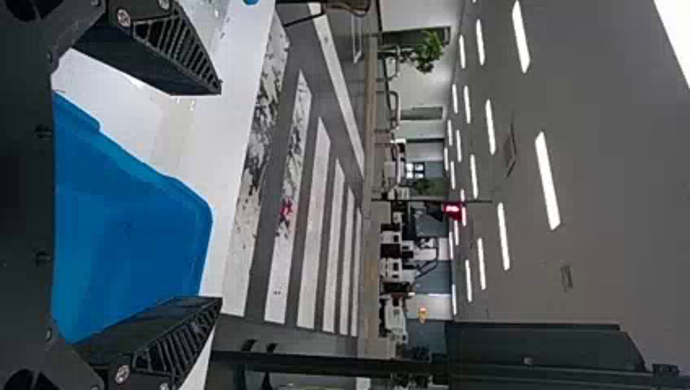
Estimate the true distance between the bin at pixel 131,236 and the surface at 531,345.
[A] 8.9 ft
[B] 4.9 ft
[B] 4.9 ft
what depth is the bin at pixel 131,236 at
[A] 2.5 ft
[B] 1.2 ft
[B] 1.2 ft
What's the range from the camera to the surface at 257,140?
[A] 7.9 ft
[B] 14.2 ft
[A] 7.9 ft
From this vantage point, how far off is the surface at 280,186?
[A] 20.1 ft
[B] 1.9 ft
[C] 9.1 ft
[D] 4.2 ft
[C] 9.1 ft
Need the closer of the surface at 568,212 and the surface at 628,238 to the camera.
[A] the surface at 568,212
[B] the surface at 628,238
[B] the surface at 628,238
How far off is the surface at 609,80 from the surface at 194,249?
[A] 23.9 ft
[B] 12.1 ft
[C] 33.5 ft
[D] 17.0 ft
[B] 12.1 ft
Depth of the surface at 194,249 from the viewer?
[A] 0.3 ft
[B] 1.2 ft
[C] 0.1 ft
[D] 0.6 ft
[B] 1.2 ft
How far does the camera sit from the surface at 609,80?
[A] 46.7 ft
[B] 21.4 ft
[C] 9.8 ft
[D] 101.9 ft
[C] 9.8 ft
